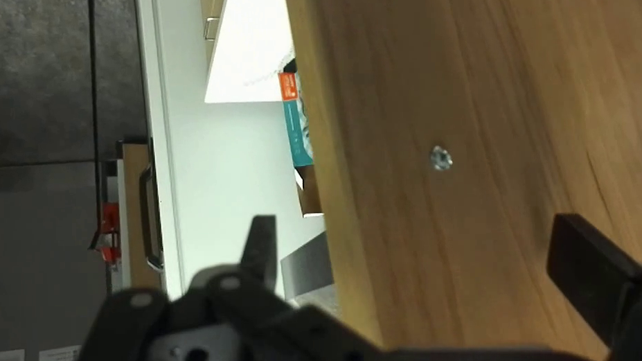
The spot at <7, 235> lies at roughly 15.4 feet from the camera.
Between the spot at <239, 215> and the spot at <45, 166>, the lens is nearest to the spot at <239, 215>.
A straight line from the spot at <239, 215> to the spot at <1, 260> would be 13.3 feet long.
